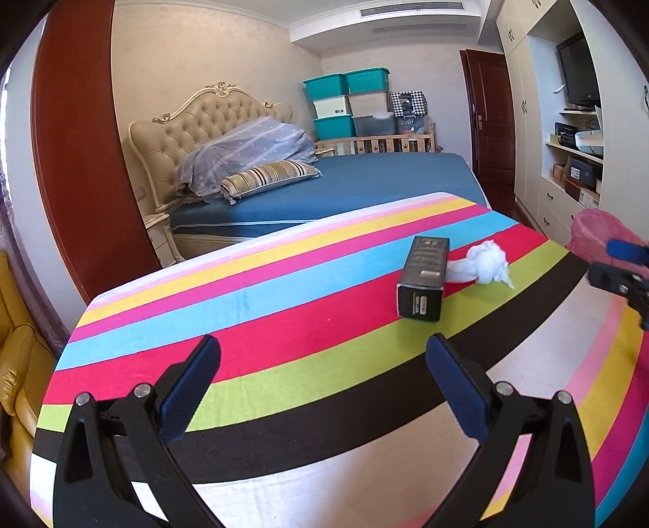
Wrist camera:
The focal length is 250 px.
Input: Where along the depth axis is point (242, 93), counting from the camera?
1: 0.99m
2: 4.14m
3: 2.02m
4: 8.46m
Output: 3
Input: Where along the depth axis is point (488, 169), counting from the camera?
1: 2.97m
2: 5.12m
Output: 1
Input: Where along the depth axis is point (495, 87), counting from the camera?
1: 1.10m
2: 2.23m
Output: 2
Input: Where along the depth axis is point (215, 462), counting from the camera?
1: 0.12m
2: 0.05m
3: 0.02m
Output: 1
Input: Where along the depth axis is point (384, 350), counting from the camera?
1: 0.19m
2: 0.12m
Output: 1
Input: Where along the depth axis is point (160, 249), counting from the camera?
1: 1.38m
2: 2.01m
3: 0.94m
4: 0.65m
Output: 1
